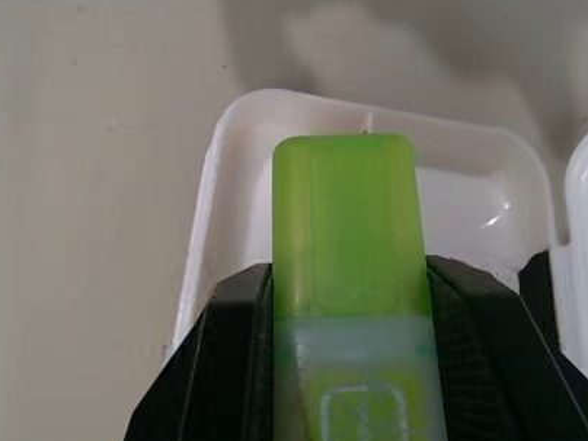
Please tell me the depth of pixel (246, 211) as seen from the camera. Answer in cm. -> 14.9 centimetres.
Camera distance of pixel (99, 243) in cm? -> 14.6 centimetres.
Estimate the real-world distance between pixel (246, 211) and pixel (431, 377). Answer in cm. -> 7.9 centimetres.
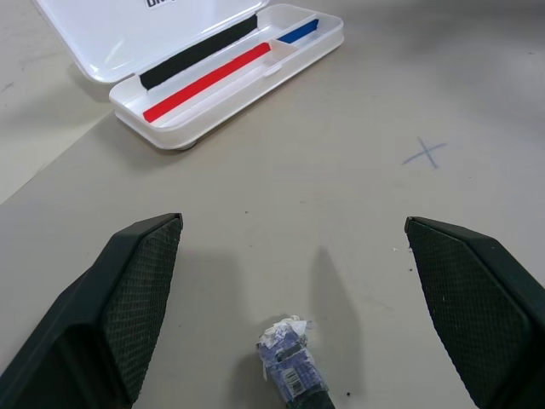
Please tell me the depth of pixel (291, 335) as seen from the camera. Answer in cm. -> 13.0 centimetres.
Camera distance of pixel (298, 81) in cm? -> 26.7 centimetres.
Estimate the real-world distance between pixel (236, 380) and pixel (289, 61). Answer in cm. -> 22.2 centimetres.
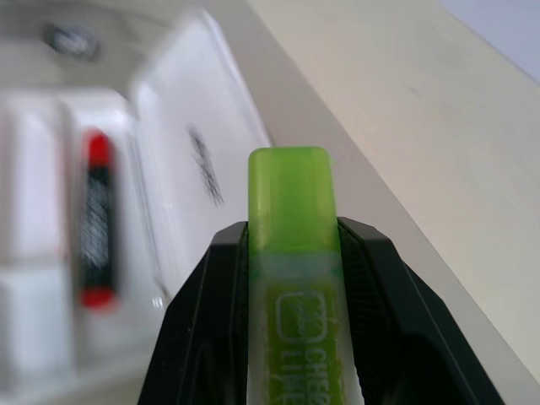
Please tell me the depth of pixel (361, 320) as seen from the camera. Answer in cm. -> 7.0 centimetres.
Camera distance of pixel (138, 254) in cm? -> 20.3 centimetres.
Estimate the real-world distance between pixel (116, 138) and pixel (361, 320). Answer in cm. -> 23.0 centimetres.
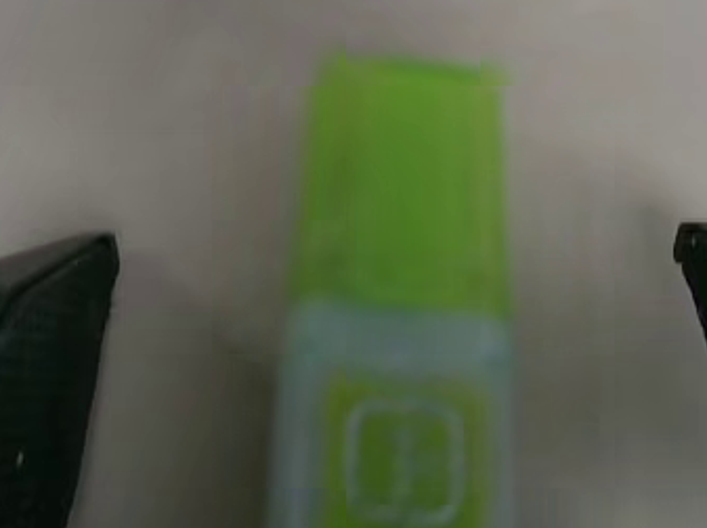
Please tell me the depth of pixel (324, 405) as seen from the camera. Answer in cm. -> 8.2 centimetres.
Camera distance of pixel (661, 160) in cm? -> 12.4 centimetres.
Estimate the real-world distance between pixel (661, 160) and pixel (156, 19). Answer in cm. -> 8.0 centimetres.
